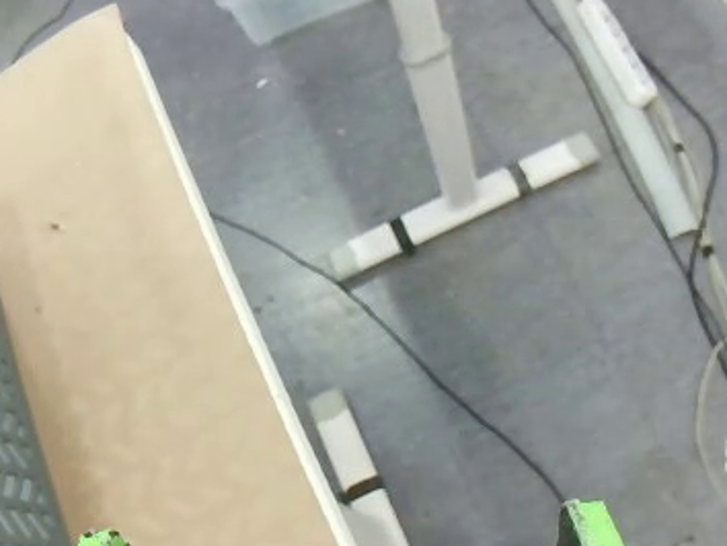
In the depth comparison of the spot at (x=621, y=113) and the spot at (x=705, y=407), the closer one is the spot at (x=705, y=407).
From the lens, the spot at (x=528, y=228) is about 1.25 m away.
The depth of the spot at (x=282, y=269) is 1.34 m.
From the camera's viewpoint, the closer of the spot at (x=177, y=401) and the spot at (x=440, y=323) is the spot at (x=177, y=401).
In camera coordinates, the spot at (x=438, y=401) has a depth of 1.18 m.
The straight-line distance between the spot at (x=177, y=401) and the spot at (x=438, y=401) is 0.90 m.
